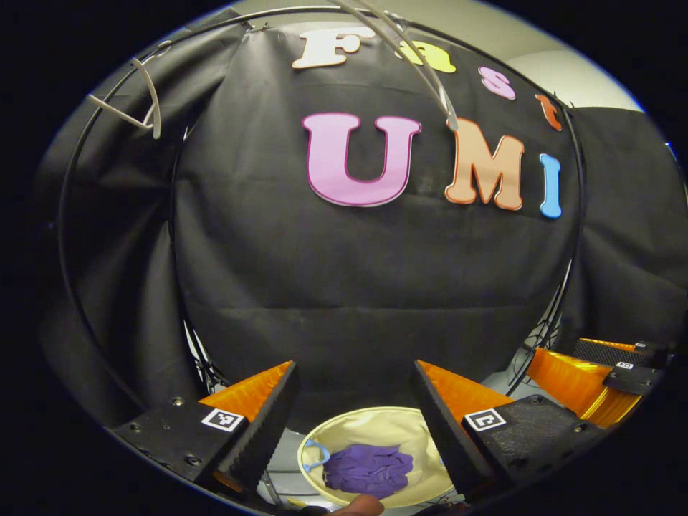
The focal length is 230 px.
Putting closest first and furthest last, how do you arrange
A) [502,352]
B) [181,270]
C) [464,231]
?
[181,270] < [464,231] < [502,352]

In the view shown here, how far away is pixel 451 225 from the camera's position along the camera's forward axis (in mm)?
554

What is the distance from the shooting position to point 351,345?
58.9 cm

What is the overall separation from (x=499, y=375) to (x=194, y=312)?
1.54 meters

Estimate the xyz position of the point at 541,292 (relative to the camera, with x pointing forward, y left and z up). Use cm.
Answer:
(58.9, -71.1, -14.1)

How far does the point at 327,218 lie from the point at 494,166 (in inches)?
19.89

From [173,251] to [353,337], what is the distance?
537mm

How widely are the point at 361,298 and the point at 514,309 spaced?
549mm

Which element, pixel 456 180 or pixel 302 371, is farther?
pixel 302 371

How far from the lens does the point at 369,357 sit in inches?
23.96

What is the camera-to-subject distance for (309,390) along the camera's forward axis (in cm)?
61.2

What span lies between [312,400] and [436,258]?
0.66 m

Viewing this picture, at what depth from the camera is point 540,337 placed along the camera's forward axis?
85.2cm

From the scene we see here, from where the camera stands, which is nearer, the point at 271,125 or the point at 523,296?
the point at 271,125

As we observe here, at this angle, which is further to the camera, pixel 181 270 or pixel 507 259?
pixel 507 259

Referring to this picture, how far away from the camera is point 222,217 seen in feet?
1.54

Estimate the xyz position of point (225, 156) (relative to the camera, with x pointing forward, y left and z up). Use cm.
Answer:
(44.9, 28.9, 27.7)

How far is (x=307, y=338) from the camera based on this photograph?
1.846 feet

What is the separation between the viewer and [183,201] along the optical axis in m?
0.44

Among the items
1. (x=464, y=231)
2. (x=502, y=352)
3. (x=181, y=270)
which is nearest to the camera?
(x=181, y=270)

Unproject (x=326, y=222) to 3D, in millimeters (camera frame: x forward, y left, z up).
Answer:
(527, 41, 94)

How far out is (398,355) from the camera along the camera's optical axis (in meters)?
0.62

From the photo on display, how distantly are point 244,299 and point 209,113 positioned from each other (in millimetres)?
573
